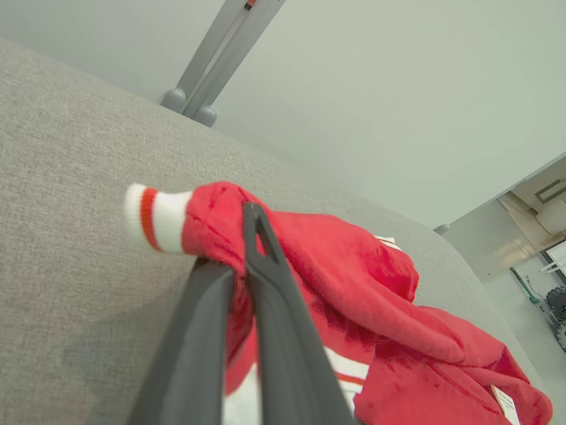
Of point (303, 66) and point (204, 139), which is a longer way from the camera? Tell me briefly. Of point (303, 66) and point (204, 139), the more distant from the viewpoint is point (303, 66).
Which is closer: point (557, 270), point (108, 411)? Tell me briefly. Of point (108, 411) and point (557, 270), the one nearer the lens is point (108, 411).
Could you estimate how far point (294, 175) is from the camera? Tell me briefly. The distance from the camera to point (294, 175) is 407 millimeters.
